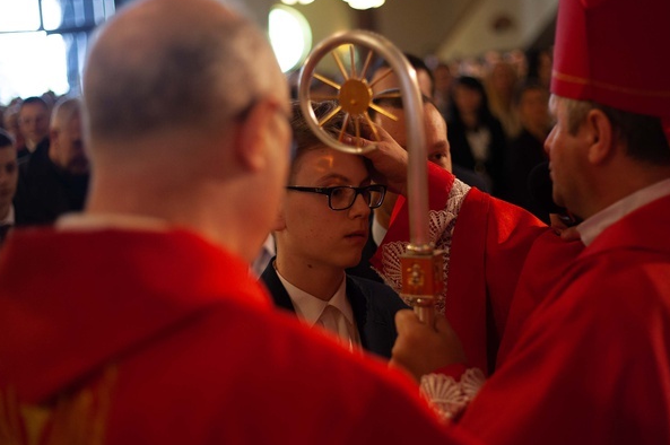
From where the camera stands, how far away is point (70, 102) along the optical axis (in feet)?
13.9

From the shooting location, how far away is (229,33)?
4.33ft

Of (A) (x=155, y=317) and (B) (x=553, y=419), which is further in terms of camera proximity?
(B) (x=553, y=419)

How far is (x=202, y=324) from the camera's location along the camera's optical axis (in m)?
1.27

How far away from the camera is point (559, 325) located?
185 cm

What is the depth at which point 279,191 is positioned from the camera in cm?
144

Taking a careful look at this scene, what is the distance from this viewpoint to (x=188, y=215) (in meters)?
1.32

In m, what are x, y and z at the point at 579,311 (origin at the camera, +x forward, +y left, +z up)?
(1.84, -0.46, -0.17)

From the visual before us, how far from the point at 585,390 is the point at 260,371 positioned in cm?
78

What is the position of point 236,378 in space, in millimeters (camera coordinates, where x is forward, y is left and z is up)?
(1239, 122, -195)

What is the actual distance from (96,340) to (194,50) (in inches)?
15.4

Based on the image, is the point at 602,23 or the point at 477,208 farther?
the point at 477,208

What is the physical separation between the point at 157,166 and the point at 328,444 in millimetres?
419

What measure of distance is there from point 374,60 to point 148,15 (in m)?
4.00

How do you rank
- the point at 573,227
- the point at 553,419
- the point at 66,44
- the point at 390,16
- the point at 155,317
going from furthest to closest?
the point at 390,16
the point at 66,44
the point at 573,227
the point at 553,419
the point at 155,317

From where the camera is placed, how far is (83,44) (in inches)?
612

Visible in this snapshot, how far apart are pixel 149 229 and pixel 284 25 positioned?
20.1 m

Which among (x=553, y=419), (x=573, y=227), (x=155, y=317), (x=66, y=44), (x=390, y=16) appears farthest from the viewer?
(x=390, y=16)

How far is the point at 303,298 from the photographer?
104 inches

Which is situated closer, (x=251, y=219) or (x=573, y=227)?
(x=251, y=219)

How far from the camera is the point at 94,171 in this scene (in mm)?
1348

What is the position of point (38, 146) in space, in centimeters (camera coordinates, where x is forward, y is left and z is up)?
(426, 126, 33)

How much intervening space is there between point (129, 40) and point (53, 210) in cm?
261
